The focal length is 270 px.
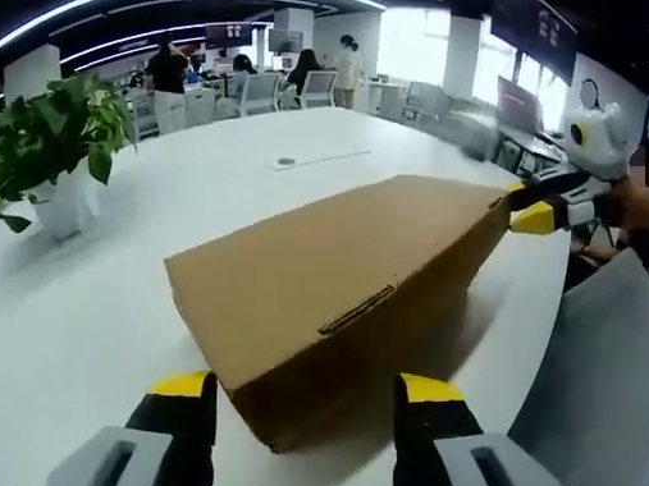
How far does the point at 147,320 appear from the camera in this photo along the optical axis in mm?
239

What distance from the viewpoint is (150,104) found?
6.889 ft

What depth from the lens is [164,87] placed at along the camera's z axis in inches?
76.56

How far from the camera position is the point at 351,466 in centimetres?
15.3

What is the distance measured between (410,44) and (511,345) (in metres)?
5.41

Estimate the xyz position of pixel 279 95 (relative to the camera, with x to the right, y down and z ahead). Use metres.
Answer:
(-0.497, -1.729, 2.781)

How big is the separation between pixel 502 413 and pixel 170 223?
508 mm

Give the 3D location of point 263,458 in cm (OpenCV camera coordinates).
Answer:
(-4.4, 16.4, 15.3)

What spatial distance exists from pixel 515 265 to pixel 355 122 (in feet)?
2.75

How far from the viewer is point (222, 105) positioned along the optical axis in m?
2.49

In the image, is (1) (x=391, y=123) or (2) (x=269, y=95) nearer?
(1) (x=391, y=123)

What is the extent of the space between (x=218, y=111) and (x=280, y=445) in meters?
3.12

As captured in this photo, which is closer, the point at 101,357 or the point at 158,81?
the point at 101,357

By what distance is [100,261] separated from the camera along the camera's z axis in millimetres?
300

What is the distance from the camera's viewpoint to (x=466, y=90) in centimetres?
349.8

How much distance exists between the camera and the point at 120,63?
143.44 inches

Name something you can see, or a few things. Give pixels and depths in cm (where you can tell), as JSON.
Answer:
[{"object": "grey mesh chair", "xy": [615, 379]}, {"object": "brown shoe box", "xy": [333, 302], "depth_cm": 10.8}, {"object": "white table", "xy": [51, 328]}]

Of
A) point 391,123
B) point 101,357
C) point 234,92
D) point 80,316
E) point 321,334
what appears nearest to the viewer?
point 321,334
